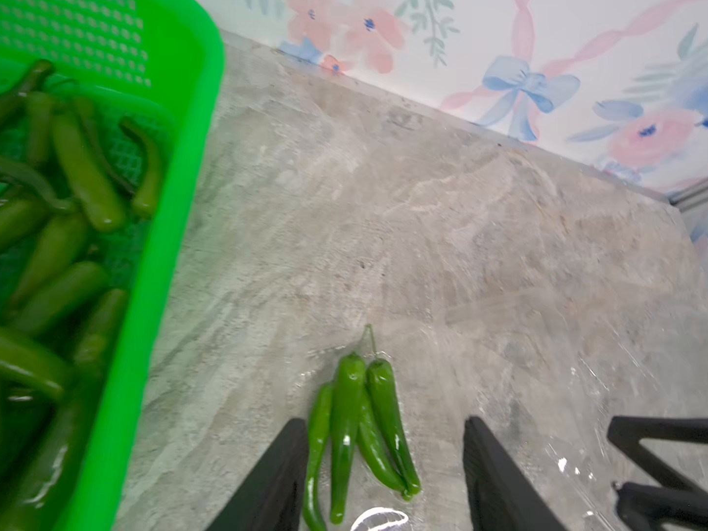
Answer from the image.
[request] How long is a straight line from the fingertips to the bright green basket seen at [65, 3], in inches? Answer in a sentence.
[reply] Measured from the fingertips, the bright green basket seen at [65, 3] is 13.8 inches away.
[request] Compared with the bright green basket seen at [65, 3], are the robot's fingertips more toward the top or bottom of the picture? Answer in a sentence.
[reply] The robot's fingertips are closer to the bottom edge than the bright green basket seen at [65, 3].
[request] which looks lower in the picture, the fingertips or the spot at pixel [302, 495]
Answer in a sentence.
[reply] The spot at pixel [302, 495] is lower in the picture.
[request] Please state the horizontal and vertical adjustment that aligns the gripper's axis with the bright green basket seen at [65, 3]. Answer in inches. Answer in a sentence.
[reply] The alignment correction needed for the bright green basket seen at [65, 3] in the tool frame is 9.2 inches to the left and 5.0 inches up.
